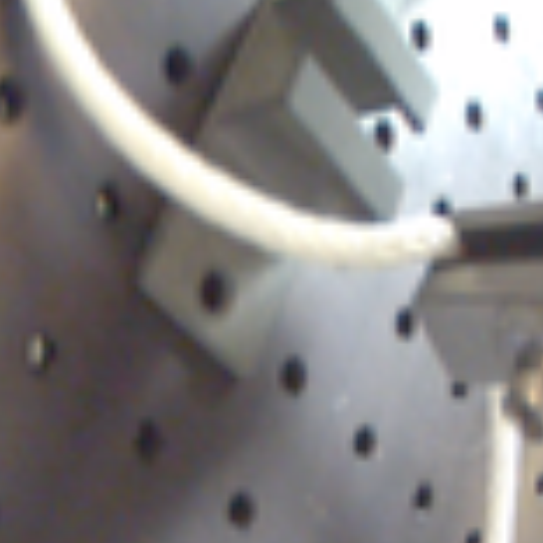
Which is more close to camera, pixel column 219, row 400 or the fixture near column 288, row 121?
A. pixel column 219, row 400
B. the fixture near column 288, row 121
B. the fixture near column 288, row 121
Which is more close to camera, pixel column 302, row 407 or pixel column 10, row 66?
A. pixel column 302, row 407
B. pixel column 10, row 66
B. pixel column 10, row 66
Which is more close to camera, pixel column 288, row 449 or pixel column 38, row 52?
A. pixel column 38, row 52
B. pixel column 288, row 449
A. pixel column 38, row 52
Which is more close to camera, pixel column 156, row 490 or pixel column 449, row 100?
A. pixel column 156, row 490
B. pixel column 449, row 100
A. pixel column 156, row 490
